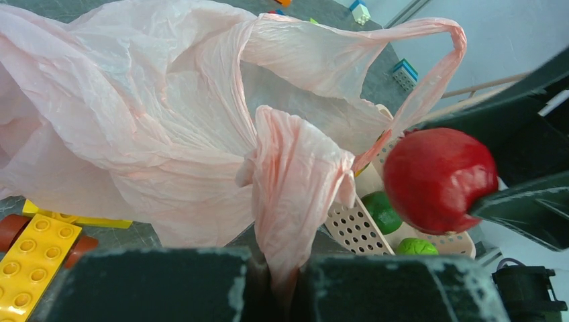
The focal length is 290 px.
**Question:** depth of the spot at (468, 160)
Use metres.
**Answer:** Depth: 0.173m.

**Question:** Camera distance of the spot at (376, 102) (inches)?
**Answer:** Depth: 26.8in.

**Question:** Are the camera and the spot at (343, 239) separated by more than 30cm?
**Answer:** Yes

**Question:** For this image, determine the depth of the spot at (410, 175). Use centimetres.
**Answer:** Maybe 18.7cm.

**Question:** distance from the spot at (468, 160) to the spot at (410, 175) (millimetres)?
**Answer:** It's about 34mm.

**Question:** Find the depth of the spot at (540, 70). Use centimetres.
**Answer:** Somewhere near 21.3cm.

